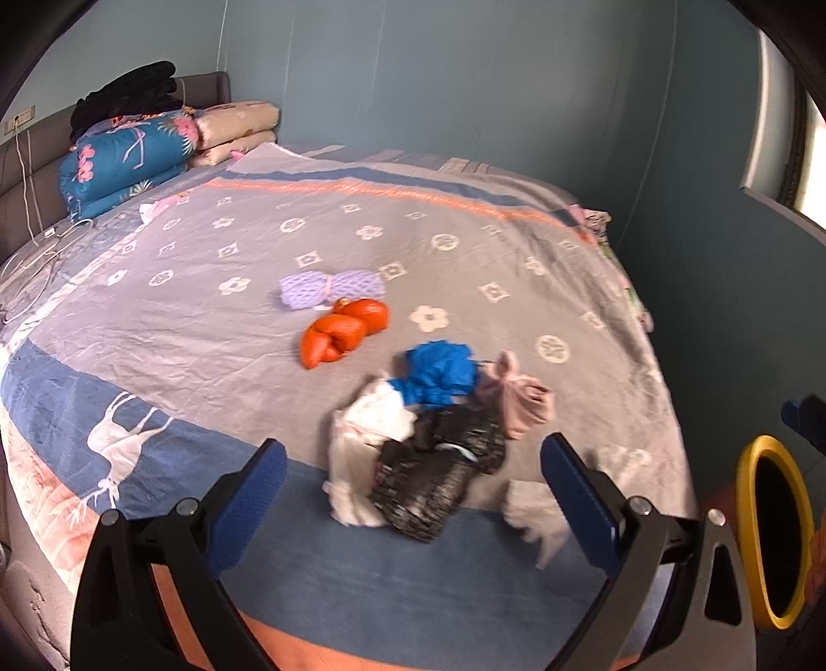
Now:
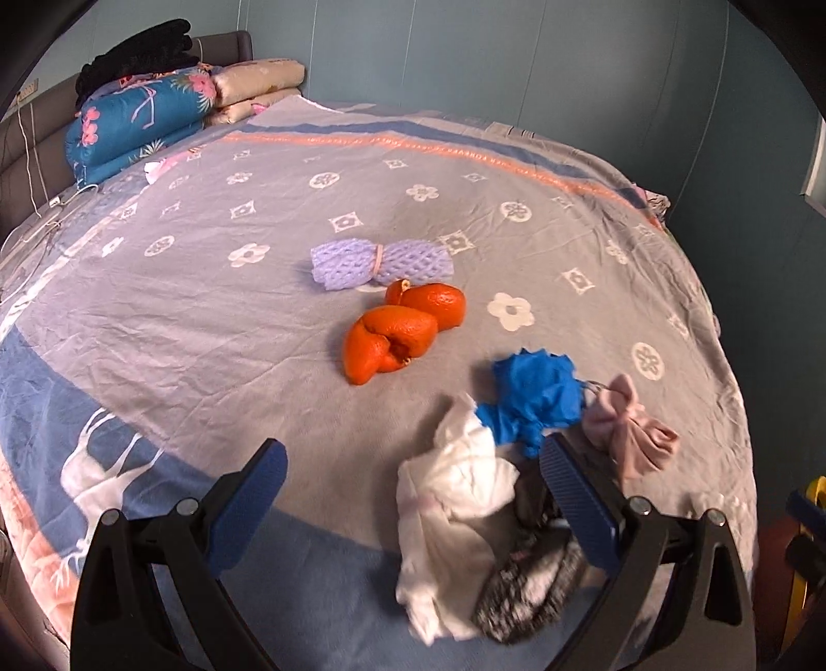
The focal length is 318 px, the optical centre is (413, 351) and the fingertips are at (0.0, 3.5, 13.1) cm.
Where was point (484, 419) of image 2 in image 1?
[396, 387]
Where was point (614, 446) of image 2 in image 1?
[499, 403]
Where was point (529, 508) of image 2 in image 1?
[421, 439]
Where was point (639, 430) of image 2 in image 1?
[516, 388]
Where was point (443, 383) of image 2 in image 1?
[371, 367]
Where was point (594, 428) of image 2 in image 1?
[484, 392]
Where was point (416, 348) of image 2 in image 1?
[350, 342]
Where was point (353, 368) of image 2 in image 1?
[307, 358]
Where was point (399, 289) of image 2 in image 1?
[340, 305]
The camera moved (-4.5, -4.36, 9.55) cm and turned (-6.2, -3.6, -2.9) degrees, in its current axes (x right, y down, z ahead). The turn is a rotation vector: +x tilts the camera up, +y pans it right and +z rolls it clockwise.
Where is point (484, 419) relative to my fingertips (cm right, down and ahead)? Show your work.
Same point in image 1: (396, 387)
Lens distortion: small
Corrected for the turn = (396, 387) rotated by (6.2, 3.6, 2.9) degrees = (415, 352)
Shift in x = 415 − 484 = -69 px
Pixels from centre = 415 − 413 = 2 px
Depth = (focal length × move right − pixels from centre × move ahead) ÷ shift = (318 × (-4.5) − 2 × 9.55) ÷ (-69) = (-1431 − 19.1) ÷ (-69) = -1450.1 ÷ (-69) = 21.0 cm
Right of the camera ≈ 4.8 cm
Down from the camera ≈ 4.7 cm
Offset = (right, down, depth) − fingertips = (4.8, 4.7, 21.0) − (0.0, 3.5, 13.1) = (4.8, 1.2, 7.9) cm
If I closed now, would that point be between the fingertips? no
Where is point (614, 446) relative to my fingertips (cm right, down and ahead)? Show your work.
Same point in image 1: (499, 403)
Lens distortion: too large to triangulate
Depth by eye ≈ 17.7 cm
Right of the camera ≈ 13.6 cm
Down from the camera ≈ 6.4 cm
Offset = (right, down, depth) − fingertips = (13.6, 6.4, 17.7) − (0.0, 3.5, 13.1) = (13.6, 2.9, 4.6) cm
If I closed now, would that point be between the fingertips? no
